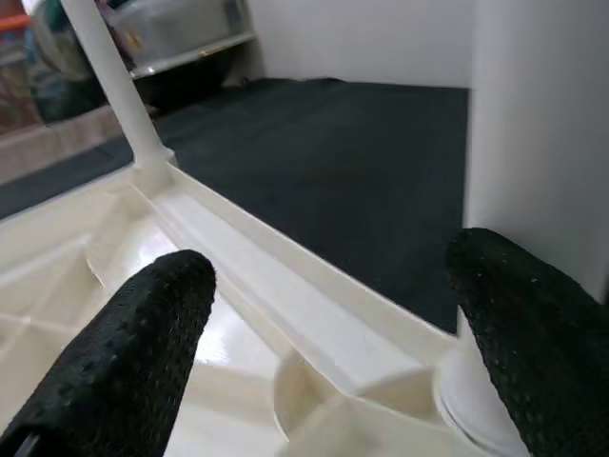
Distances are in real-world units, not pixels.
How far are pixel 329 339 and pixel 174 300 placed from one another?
132mm

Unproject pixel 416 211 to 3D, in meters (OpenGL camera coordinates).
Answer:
(0.092, 0.014, -0.326)

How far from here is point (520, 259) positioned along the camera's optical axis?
78 mm

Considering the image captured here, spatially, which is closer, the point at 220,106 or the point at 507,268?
the point at 507,268

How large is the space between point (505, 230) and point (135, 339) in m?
0.084

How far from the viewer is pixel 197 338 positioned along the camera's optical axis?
9.1 cm

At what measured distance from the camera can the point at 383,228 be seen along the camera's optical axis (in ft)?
1.034

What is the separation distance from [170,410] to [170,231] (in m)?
0.301

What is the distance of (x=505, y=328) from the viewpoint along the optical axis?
0.076 meters

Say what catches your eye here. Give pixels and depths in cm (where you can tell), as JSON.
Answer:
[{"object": "white leg", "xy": [538, 142], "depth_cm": 8.2}, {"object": "upturned white table", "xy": [238, 286]}]

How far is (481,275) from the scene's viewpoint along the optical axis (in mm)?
83

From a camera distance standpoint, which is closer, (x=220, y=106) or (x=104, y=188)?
(x=104, y=188)

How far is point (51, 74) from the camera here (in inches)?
41.26

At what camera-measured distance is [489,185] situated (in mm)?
96

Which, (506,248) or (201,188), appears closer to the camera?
(506,248)

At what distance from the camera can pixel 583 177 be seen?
83mm

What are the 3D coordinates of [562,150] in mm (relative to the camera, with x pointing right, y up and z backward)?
(53, 16, -80)
